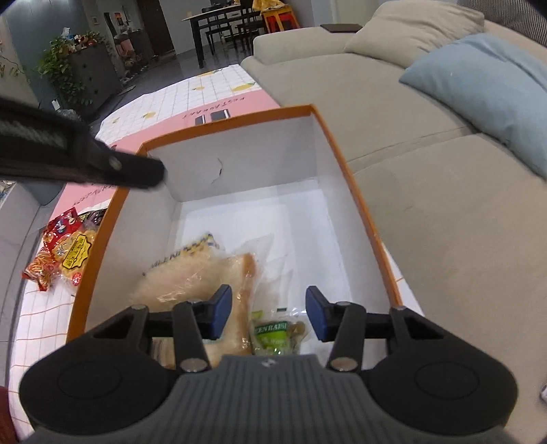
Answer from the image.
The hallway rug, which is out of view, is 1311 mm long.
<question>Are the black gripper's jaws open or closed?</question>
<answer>Open</answer>
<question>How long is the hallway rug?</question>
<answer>1311 mm</answer>
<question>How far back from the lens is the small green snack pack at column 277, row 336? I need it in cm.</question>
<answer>18.6 cm</answer>
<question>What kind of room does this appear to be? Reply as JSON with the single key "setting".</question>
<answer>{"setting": "living room"}</answer>
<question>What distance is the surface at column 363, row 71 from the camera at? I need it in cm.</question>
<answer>59.1 cm</answer>
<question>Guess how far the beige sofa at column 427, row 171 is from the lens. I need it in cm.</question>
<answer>31.7 cm</answer>
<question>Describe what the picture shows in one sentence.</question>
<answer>A black gripper is held over an open pale bin with a brown rim containing packaged items, with colourful packets to the left and a beige sofa to the right.</answer>
